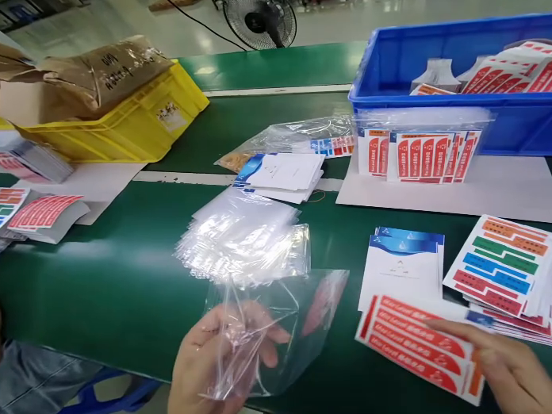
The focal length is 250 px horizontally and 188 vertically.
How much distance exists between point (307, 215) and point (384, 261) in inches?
6.65

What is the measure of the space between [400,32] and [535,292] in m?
0.69

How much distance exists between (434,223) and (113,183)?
76.6cm

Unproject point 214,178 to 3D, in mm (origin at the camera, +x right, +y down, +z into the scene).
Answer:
(-137, -89, 615)

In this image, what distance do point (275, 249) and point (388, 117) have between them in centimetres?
34.4

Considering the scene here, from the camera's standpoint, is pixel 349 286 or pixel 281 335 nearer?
pixel 281 335

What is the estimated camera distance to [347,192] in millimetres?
453

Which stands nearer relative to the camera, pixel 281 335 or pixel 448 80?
pixel 281 335

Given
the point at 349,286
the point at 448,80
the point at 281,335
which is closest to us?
the point at 281,335

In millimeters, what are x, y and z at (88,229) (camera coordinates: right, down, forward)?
(-404, 62, 666)

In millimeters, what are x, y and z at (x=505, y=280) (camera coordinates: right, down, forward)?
(272, 119, 258)

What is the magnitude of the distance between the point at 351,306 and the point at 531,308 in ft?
0.68

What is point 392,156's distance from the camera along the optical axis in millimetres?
386

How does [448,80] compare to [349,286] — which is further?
[448,80]

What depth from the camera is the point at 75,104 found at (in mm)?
570

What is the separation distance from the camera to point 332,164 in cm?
51.3

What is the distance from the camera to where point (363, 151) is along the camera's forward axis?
0.42 meters

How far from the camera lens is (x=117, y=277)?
23.57 inches

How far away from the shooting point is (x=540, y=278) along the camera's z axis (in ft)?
0.81

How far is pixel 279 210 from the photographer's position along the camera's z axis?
481 mm

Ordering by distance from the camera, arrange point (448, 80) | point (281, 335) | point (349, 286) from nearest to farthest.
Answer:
point (281, 335), point (349, 286), point (448, 80)

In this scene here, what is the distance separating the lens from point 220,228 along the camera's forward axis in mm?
498

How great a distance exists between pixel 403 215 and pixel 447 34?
1.721ft
